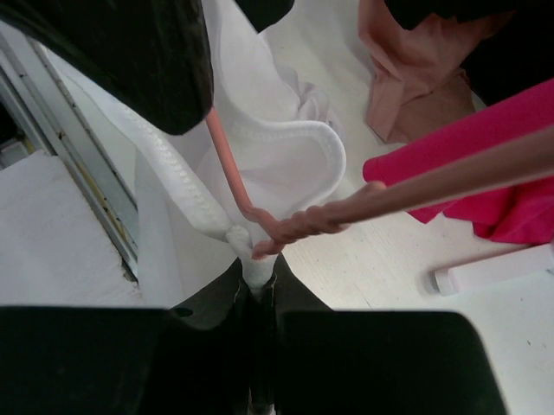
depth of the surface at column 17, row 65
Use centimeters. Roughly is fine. 38 centimeters
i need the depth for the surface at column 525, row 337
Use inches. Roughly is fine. 16 inches
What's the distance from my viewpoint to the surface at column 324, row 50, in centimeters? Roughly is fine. 43 centimeters
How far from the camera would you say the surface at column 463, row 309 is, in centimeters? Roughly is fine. 40 centimeters
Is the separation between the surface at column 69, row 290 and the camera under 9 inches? No
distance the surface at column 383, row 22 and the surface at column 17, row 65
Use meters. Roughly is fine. 0.41 meters
